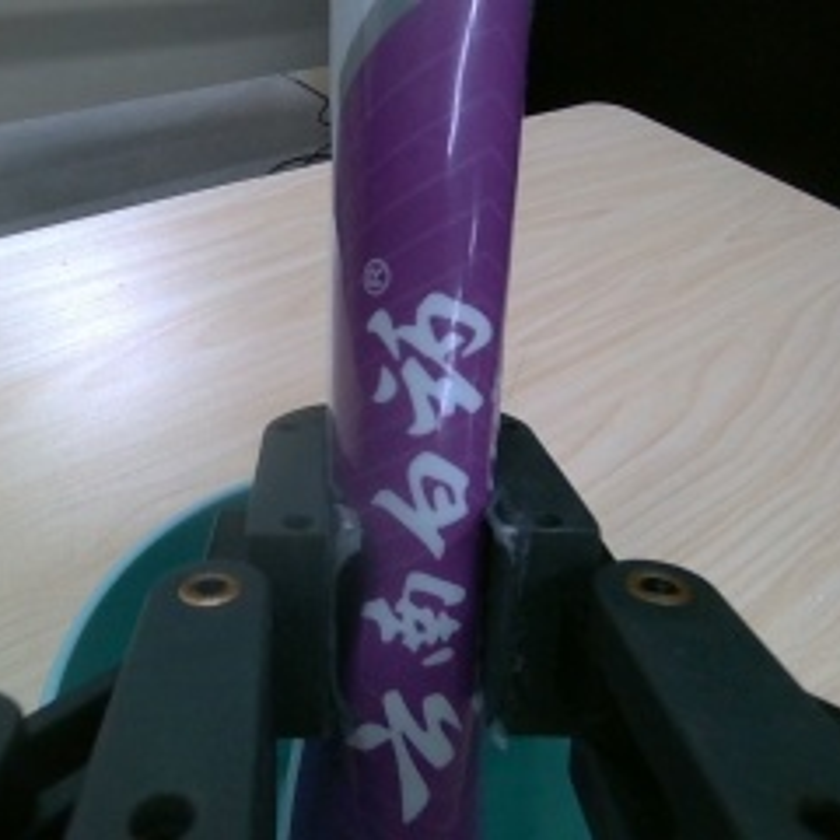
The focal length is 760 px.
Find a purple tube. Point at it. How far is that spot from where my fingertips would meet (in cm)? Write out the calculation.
Where the fingertips would meet: at (387, 463), depth: about 11.2 cm
Purple tube: at (428, 54), depth: about 7.4 cm
Ahead = object depth - fingertip depth = 7.4 - 11.2 = -3.8 cm
Right of the fingertips: about 0.1 cm
Down from the fingertips: about -4.3 cm
Total distance = sqrt(ahead^2 + right^2 + down^2) = sqrt((-3.8)^2 + 0.1^2 + (-4.3)^2) = 5.7 cm
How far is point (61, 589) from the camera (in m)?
0.220
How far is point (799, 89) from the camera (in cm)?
68.4
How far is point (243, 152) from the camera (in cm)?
180.4
